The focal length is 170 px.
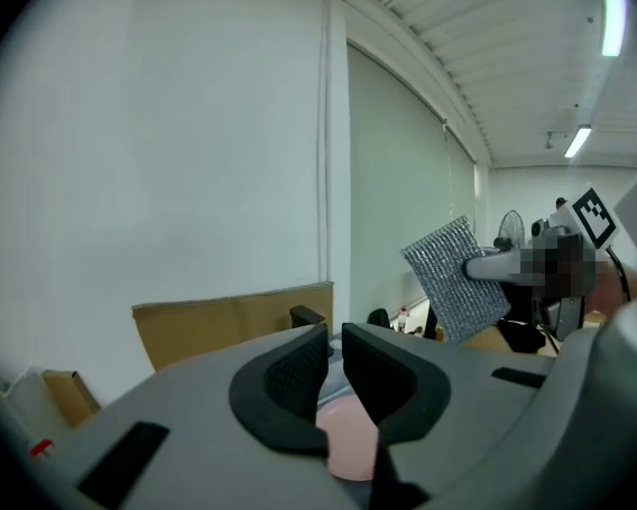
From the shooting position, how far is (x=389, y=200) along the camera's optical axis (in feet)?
3.169

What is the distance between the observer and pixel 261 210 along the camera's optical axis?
0.455m

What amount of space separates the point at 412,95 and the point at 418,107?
0.120m

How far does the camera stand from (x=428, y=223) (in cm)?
127.9

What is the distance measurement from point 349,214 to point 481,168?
353.6 centimetres

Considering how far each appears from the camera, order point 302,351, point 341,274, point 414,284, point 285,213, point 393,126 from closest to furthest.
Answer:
point 302,351 → point 285,213 → point 341,274 → point 393,126 → point 414,284

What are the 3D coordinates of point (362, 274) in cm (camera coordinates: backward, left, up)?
(-93.5, -24.9, -11.0)

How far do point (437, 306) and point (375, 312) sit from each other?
0.945 meters

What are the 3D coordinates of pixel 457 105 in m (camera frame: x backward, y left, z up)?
(-1.079, -1.470, 1.606)

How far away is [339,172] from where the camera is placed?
0.537 meters

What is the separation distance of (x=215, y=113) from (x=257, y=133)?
0.431ft

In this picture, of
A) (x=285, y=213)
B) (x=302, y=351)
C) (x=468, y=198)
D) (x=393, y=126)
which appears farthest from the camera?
(x=468, y=198)

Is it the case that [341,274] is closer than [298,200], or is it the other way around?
[298,200]

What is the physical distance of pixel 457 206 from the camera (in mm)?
1632

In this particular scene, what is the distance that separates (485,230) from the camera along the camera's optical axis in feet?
7.366

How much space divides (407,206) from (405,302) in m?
0.750

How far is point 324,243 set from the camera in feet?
1.846

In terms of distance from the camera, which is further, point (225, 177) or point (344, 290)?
point (344, 290)

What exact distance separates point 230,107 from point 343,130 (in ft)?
1.265

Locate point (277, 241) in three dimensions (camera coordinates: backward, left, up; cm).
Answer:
(-48.9, 12.0, 3.9)

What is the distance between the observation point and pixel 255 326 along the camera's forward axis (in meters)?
0.443

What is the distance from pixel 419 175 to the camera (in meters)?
1.125

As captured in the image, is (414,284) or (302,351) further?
(414,284)
